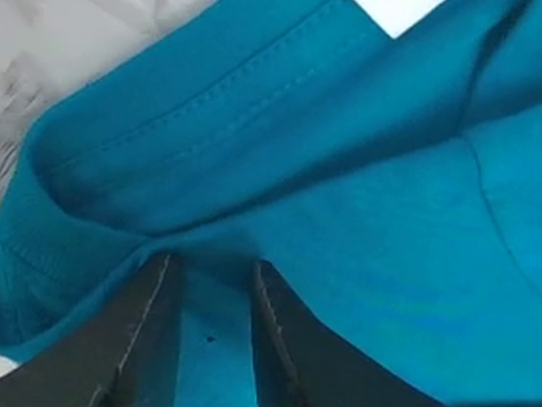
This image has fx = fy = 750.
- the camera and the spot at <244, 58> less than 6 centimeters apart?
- no
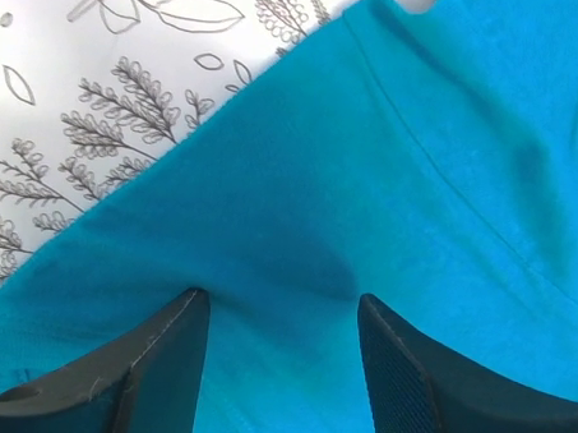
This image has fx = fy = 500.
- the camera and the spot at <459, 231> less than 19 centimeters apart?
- yes
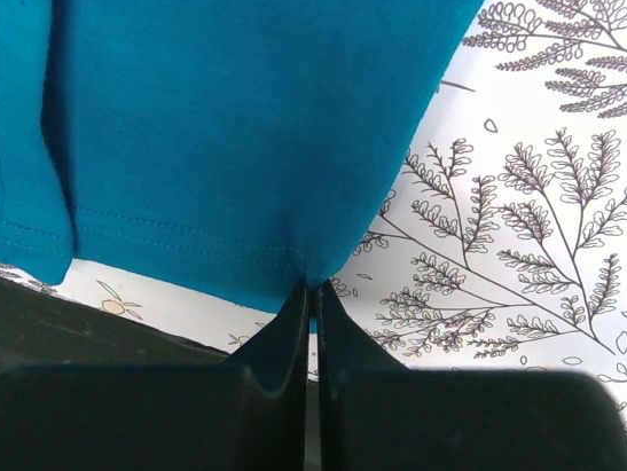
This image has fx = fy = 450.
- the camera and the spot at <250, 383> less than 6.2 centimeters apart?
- yes
